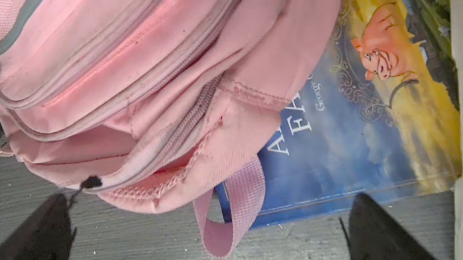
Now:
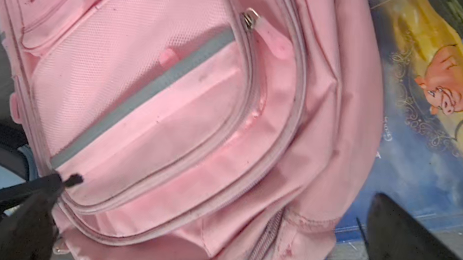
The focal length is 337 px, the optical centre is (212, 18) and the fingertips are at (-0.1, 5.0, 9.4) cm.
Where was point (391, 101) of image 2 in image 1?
[326, 66]
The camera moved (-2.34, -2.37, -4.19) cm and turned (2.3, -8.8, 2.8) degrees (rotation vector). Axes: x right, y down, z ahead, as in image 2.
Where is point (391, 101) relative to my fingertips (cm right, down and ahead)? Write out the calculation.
In image 1: (326, 66)
Lens distortion: small, but non-square pixels can throw off triangulation
Depth ≈ 23.6 cm
Right of the camera ≈ 12.6 cm
Down from the camera ≈ 5.5 cm
From the fingertips = (right, down, depth) - fingertips = (12.6, 5.5, 23.6) - (-0.1, 5.0, 9.4) = (12.7, 0.5, 14.2) cm
Would closing now pinch that exact spot? no
